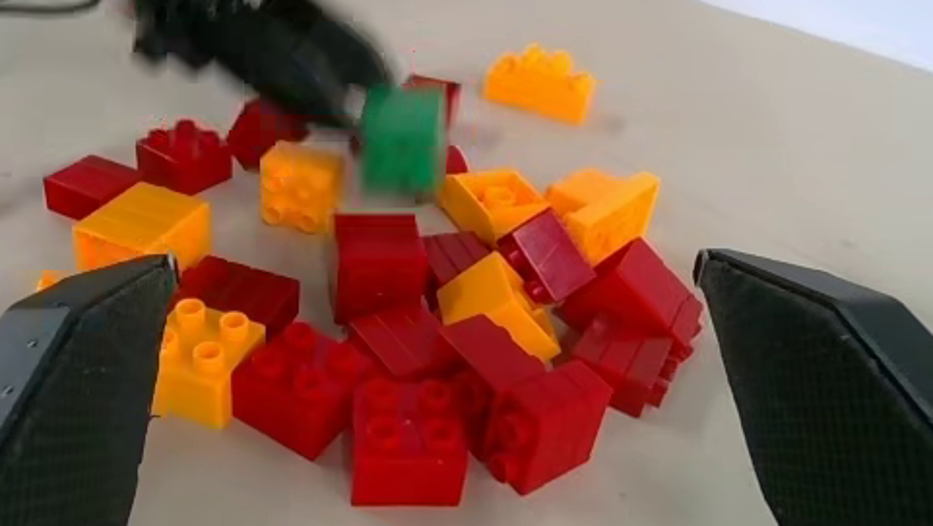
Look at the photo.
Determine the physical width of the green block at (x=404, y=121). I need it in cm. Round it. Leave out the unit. 3
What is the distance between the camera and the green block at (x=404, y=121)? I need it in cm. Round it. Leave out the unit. 29
